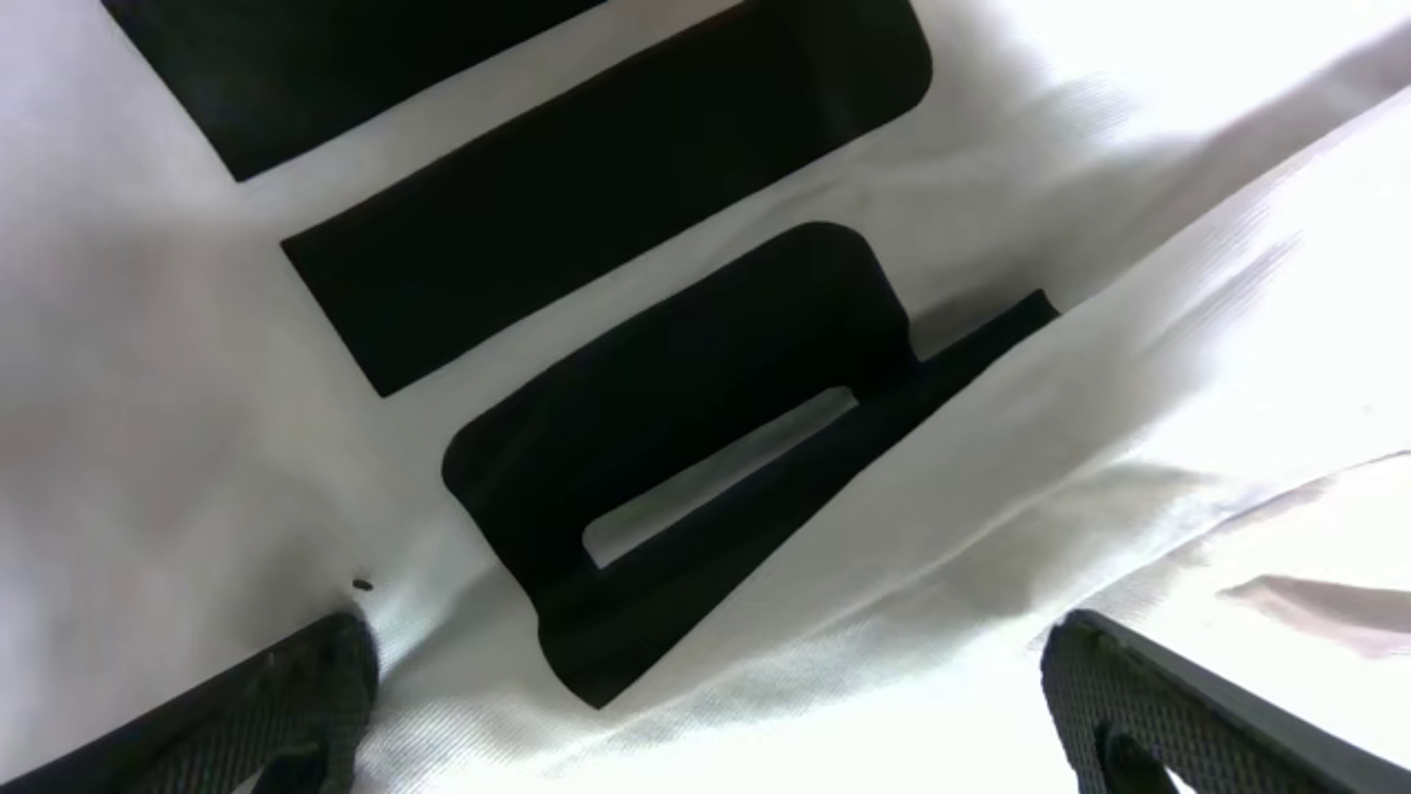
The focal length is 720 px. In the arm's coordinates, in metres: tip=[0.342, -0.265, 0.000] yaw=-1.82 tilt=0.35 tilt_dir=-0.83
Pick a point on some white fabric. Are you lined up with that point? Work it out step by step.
White fabric: pixel (223, 481)
Spot straight below the gripper: (699, 641)
Offset right in the picture: about -0.060 m
Offset up in the picture: about 0.023 m
Picture right, in the arm's axes = (cos(yaw), sin(yaw)) = (cos(-1.82), sin(-1.82)) = (-0.247, -0.969)
Picture up, in the arm's axes = (-sin(yaw), cos(yaw)) = (0.969, -0.247)
Move = offset right * picture right + offset up * picture up = -0.060 * (-0.247, -0.969) + 0.023 * (0.969, -0.247) = (0.037, 0.052) m
Target = tip + move = (0.342, -0.265) + (0.037, 0.052) = (0.379, -0.213) m
Distance to move = sqrt(0.037^2 + 0.052^2) = 0.064 m
Lined up (within 0.02 m)? 0.064 >= 0.02, so no
